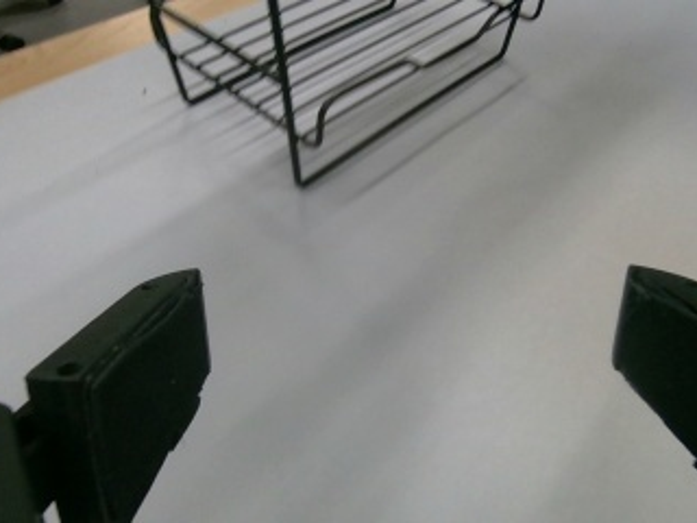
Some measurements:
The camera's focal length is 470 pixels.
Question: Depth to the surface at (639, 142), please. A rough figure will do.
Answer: 28 cm

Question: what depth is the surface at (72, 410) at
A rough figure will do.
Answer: 6 cm

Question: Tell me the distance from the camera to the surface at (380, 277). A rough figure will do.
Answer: 22 cm

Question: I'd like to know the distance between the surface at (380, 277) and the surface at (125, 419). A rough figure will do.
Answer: 16 cm

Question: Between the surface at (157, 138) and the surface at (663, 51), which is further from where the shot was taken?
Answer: the surface at (663, 51)

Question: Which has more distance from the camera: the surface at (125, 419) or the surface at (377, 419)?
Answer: the surface at (377, 419)

